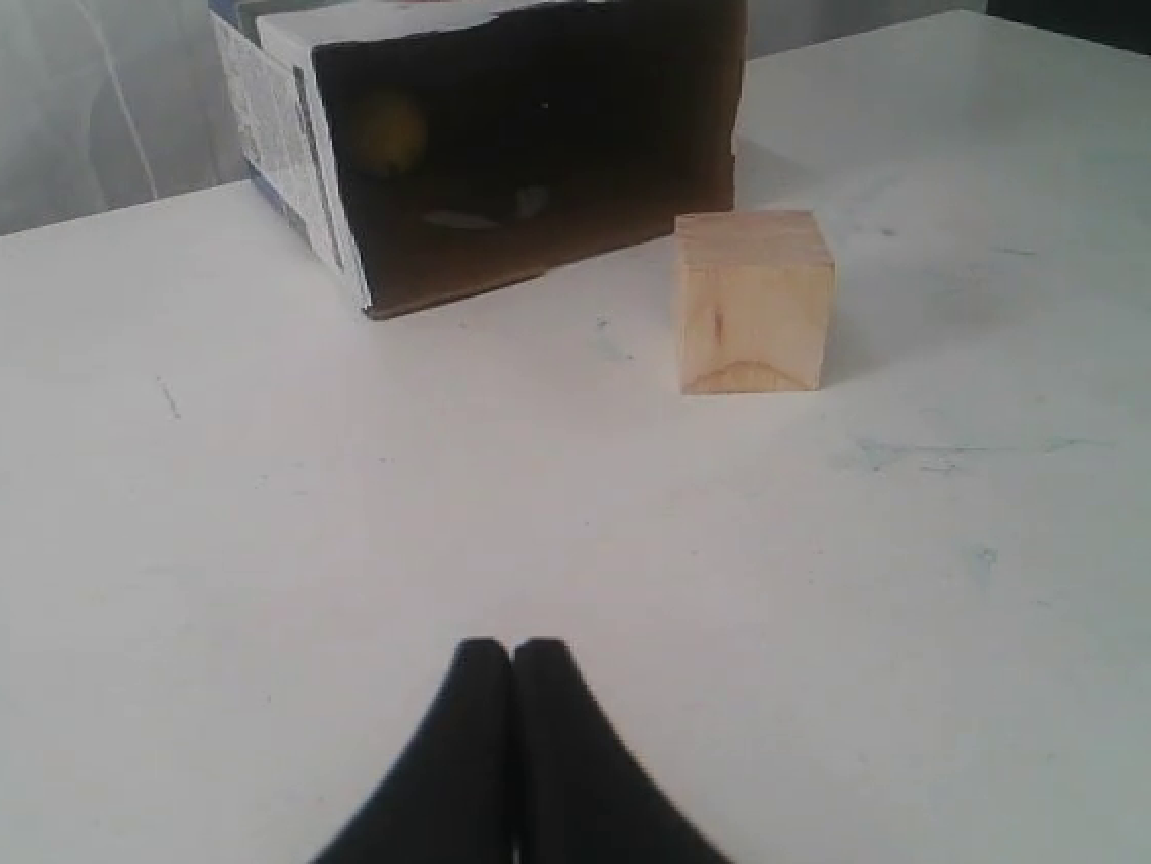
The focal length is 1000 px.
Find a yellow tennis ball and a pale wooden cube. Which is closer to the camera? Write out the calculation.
Yellow tennis ball: pixel (388, 123), depth ≈ 47.3 cm
Pale wooden cube: pixel (758, 265), depth ≈ 41.2 cm
Comparison: 41.2 < 47.3
Closer to the camera: pale wooden cube
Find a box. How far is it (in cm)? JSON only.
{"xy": [569, 123], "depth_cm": 53.2}
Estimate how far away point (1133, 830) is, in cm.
26.5
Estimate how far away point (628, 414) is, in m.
0.439
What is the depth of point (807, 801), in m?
0.277
